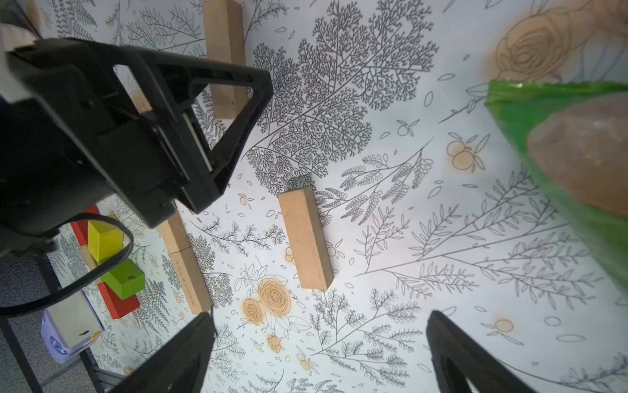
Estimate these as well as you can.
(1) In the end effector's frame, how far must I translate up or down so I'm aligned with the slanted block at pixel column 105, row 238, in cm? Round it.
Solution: Down by 10 cm
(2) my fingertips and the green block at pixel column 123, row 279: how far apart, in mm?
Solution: About 364 mm
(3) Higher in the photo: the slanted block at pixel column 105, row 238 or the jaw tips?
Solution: The slanted block at pixel column 105, row 238
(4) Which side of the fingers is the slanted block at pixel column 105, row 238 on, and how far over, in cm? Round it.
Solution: Left by 31 cm
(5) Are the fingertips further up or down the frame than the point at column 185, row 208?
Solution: Down
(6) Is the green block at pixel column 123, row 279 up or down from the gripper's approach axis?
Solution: Down
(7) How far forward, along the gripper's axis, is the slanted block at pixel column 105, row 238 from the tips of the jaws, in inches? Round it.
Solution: About 8 in
